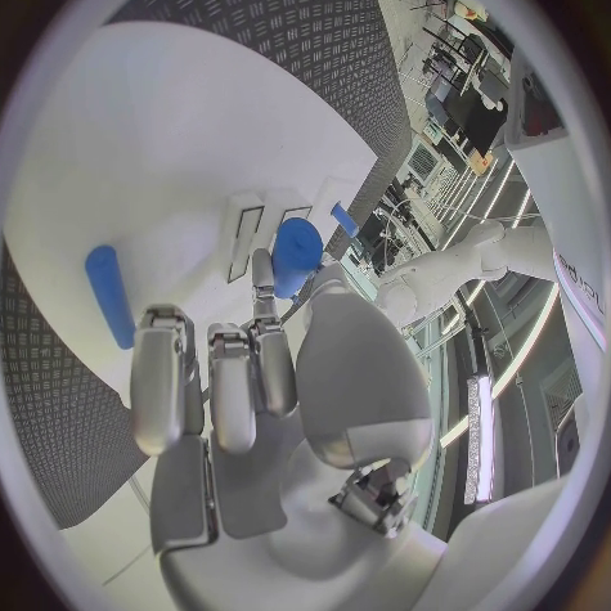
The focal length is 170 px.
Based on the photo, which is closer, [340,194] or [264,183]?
[264,183]

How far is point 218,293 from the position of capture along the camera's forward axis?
0.144 metres

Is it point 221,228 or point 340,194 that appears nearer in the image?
point 221,228

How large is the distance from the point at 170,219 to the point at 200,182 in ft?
0.070

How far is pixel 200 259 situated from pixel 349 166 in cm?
19.2

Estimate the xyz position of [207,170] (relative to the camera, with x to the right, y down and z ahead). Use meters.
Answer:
(-0.048, -0.054, 0.067)

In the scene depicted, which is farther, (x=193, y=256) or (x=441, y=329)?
(x=441, y=329)

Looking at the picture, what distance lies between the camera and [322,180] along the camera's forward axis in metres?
0.161

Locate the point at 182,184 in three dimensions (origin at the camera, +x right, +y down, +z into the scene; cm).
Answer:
(-5.7, -4.6, 6.1)

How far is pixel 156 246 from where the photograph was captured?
0.220 feet

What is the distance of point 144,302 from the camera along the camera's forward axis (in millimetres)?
77

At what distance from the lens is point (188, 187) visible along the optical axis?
2.54 inches

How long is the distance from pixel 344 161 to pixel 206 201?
15.9 centimetres

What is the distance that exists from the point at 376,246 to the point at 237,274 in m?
1.642

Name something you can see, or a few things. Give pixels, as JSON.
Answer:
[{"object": "blue cylinder", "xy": [109, 296]}]

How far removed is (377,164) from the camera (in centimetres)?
26.9

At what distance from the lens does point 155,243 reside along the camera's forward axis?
6.6 centimetres

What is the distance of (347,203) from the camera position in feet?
0.900
